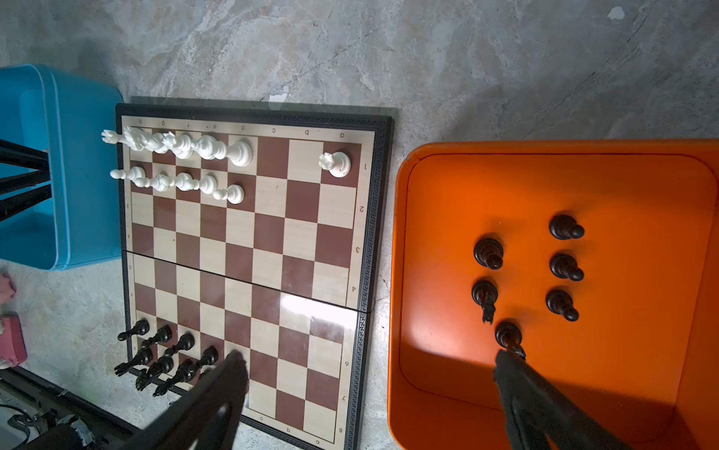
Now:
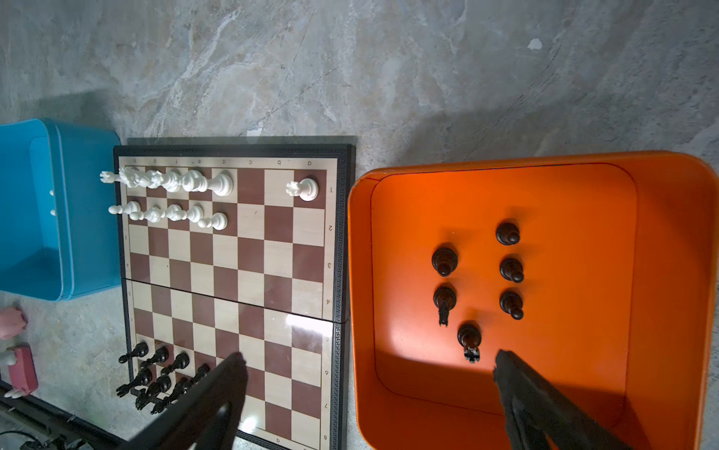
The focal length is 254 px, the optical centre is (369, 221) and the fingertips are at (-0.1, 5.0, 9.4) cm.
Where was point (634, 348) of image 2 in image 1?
[694, 359]
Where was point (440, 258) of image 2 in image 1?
[488, 249]
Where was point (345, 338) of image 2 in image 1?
[369, 328]
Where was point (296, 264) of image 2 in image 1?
[320, 246]
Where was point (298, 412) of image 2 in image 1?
[312, 403]
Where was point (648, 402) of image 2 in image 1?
[701, 416]
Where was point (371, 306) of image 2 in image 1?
[400, 297]
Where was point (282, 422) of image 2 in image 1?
[294, 412]
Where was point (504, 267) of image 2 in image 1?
[556, 264]
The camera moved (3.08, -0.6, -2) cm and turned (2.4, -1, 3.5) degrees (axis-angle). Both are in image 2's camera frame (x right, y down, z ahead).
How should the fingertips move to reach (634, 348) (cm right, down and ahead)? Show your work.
In image 1: (694, 359)
Lens distortion: small
Corrected for the turn = (694, 359) rotated by (-2.4, 1, -3.5) degrees = (722, 355)
Disparity in x = 722 - 634 = 88 px
Pixels from centre = 722 - 369 = 353 px
Depth = (focal length * move right - pixels from centre * move ahead) / disparity = (254 * 3.08 - 353 * (-2)) / 88 = (782.32 - (-706)) / 88 = 1488.32 / 88 = 16.9 cm
Right of the camera: about 17.7 cm
Down from the camera: about 8.0 cm
Offset = (right, down, depth) - fingertips = (17.7, 8.0, 16.9) - (-0.1, 5.0, 9.4) = (17.8, 3.0, 7.5) cm
Between the fingers? no
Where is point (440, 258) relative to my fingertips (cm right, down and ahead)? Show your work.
In image 1: (488, 249)
Lens distortion: small
Corrected for the turn = (488, 249) rotated by (-2.4, 1, -3.5) degrees = (496, 253)
Disparity in x = 496 - 440 = 56 px
Pixels from centre = 496 - 369 = 127 px
Depth = (focal length * move right - pixels from centre * move ahead) / disparity = (254 * 3.08 - 127 * (-2)) / 56 = (782.32 - (-254)) / 56 = 1036.32 / 56 = 18.5 cm
Right of the camera: about 5.2 cm
Down from the camera: about 2.5 cm
Offset = (right, down, depth) - fingertips = (5.2, 2.5, 18.5) - (-0.1, 5.0, 9.4) = (5.3, -2.5, 9.1) cm
Between the fingers? no
